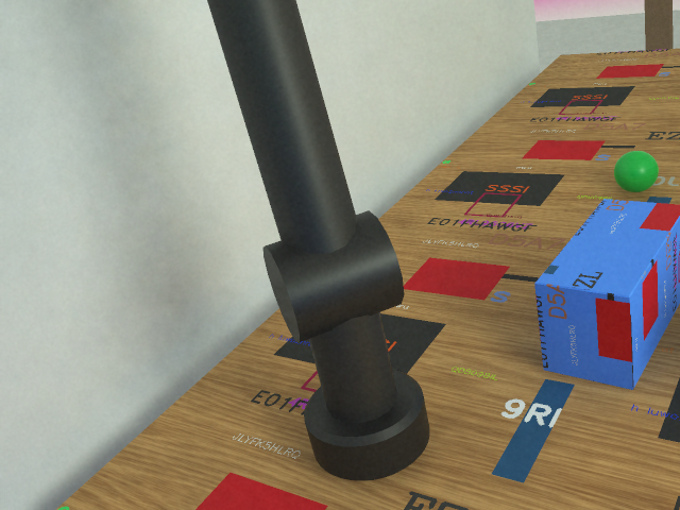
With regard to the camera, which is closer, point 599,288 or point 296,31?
point 296,31

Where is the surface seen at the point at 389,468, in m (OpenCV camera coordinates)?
(0.030, 0.128, 0.452)

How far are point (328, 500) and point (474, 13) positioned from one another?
77.4 cm

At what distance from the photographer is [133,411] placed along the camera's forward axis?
1.953ft

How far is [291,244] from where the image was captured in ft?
1.354

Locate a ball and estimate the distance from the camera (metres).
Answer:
[635, 171], 0.704 metres

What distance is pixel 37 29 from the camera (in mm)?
497

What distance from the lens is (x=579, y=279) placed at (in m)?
0.479

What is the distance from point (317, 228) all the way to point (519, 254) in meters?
0.314

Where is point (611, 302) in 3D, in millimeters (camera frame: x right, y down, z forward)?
(166, 29, 460)

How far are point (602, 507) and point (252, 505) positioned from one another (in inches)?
8.03

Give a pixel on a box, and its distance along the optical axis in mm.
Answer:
(611,292), 459 mm

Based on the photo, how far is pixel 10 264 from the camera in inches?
19.54

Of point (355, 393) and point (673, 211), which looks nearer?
point (355, 393)

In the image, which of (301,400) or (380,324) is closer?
(380,324)

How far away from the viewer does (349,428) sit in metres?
0.452

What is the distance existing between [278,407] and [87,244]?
0.595ft

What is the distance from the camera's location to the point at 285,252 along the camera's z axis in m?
0.410

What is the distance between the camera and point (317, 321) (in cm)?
41.0
